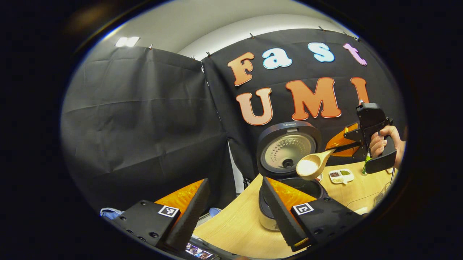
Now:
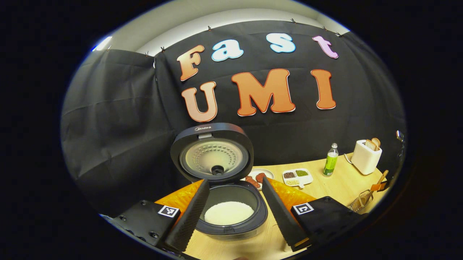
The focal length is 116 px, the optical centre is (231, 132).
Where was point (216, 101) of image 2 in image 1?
[272, 106]
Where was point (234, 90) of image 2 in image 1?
[288, 96]
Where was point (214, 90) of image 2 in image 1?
[269, 96]
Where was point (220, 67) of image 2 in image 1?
[273, 74]
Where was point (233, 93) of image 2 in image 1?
[288, 99]
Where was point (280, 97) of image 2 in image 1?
[328, 103]
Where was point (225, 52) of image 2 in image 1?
[275, 60]
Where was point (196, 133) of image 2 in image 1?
[286, 127]
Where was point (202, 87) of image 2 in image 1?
[257, 92]
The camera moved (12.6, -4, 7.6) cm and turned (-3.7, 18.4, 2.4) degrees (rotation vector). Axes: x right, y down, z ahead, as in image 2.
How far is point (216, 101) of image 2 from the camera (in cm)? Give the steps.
Match in image 1: (272, 106)
Lens distortion: too large to triangulate
Depth by eye ≈ 73.4 cm
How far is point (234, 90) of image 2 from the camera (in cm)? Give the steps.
Match in image 1: (288, 96)
Lens distortion: too large to triangulate
Depth by eye ≈ 67.5 cm
